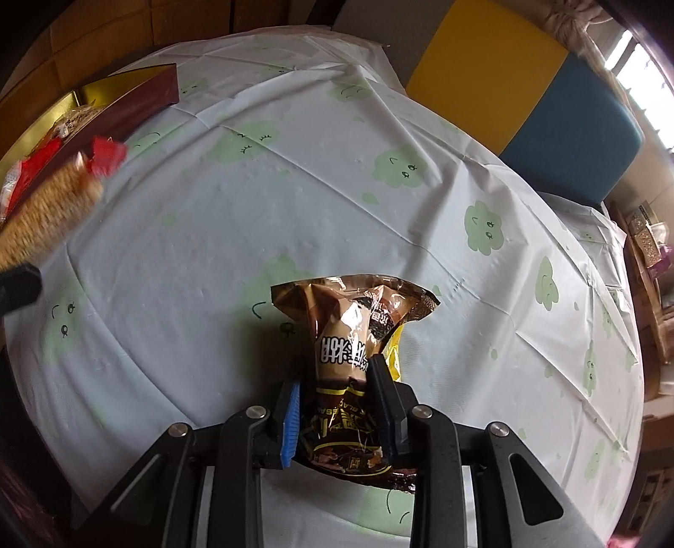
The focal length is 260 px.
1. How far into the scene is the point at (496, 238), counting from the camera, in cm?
around 20.2 cm
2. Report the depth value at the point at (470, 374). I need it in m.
around 0.140 m
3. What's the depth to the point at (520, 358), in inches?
around 6.1 in
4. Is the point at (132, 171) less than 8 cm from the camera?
no
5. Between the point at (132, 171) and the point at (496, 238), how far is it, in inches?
around 12.6 in
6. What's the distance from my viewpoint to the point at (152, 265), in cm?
around 12.5 cm
